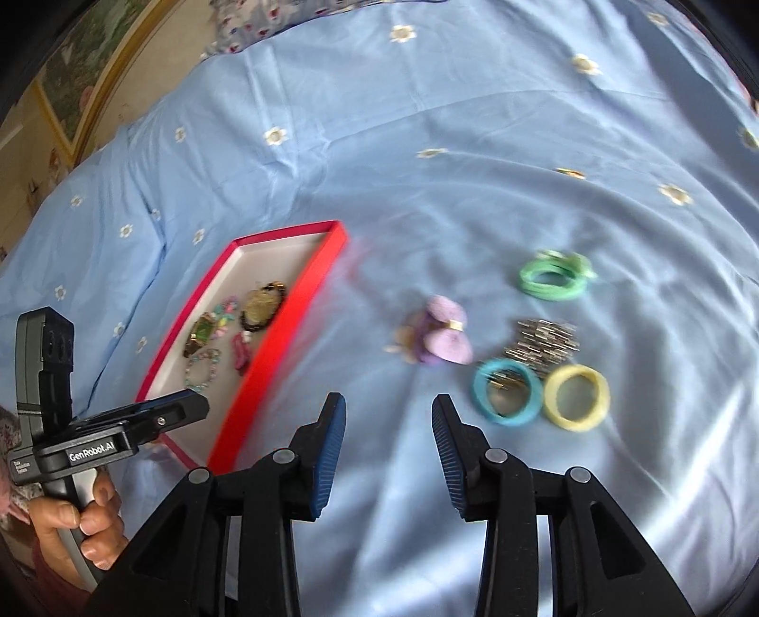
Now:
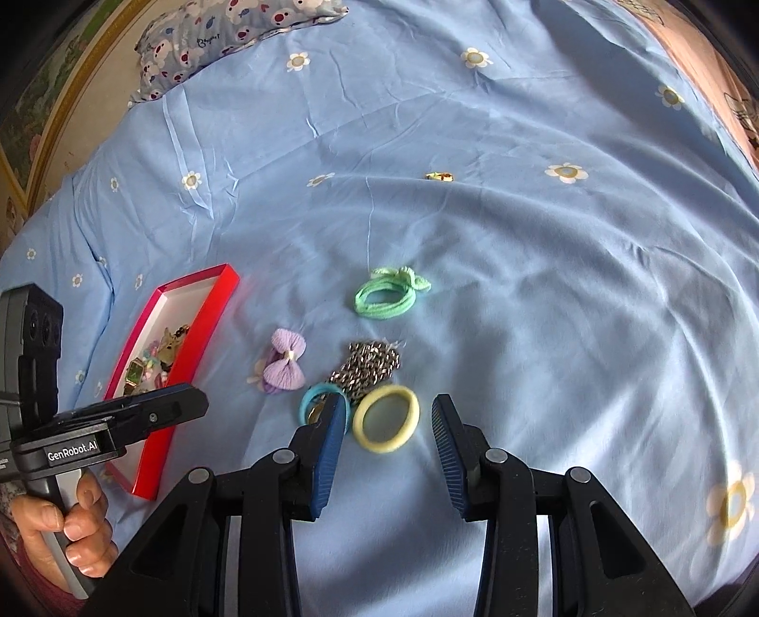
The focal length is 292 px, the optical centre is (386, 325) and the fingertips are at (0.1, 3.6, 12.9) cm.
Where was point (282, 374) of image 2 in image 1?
[447, 344]
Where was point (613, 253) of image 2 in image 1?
[724, 276]
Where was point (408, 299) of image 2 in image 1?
[577, 285]
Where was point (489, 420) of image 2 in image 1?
[663, 402]
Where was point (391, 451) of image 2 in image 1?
[586, 429]
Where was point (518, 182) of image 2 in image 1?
[640, 195]
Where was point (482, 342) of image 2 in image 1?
[646, 335]
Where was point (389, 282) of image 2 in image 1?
[555, 265]
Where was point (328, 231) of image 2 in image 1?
[464, 205]
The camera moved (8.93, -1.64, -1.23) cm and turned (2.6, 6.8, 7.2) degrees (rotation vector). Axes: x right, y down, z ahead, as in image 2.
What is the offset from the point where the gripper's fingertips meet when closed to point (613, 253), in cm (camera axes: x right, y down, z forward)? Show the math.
Match in image 1: (724, 276)
Lens distortion: too large to triangulate
Estimated depth ≈ 14.4 cm
Right of the camera ≈ 14.9 cm
Down from the camera ≈ -4.7 cm
Offset = (right, down, depth) - fingertips = (14.9, -4.7, 14.4) - (0.1, 3.6, 12.9) = (14.8, -8.3, 1.5) cm
Between the fingers? no
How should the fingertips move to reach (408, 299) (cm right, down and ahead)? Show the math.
Match in image 1: (577, 285)
Lens distortion: too large to triangulate
Estimated depth ≈ 19.0 cm
Right of the camera = (x - centre x) · depth / focal length = (408 - 386) · 19.0 / 292 = 1.4 cm
Down from the camera = (y - centre y) · depth / focal length = (299 - 325) · 19.0 / 292 = -1.7 cm
Offset = (right, down, depth) - fingertips = (1.4, -1.7, 19.0) - (0.1, 3.6, 12.9) = (1.3, -5.3, 6.1) cm
Between the fingers? no
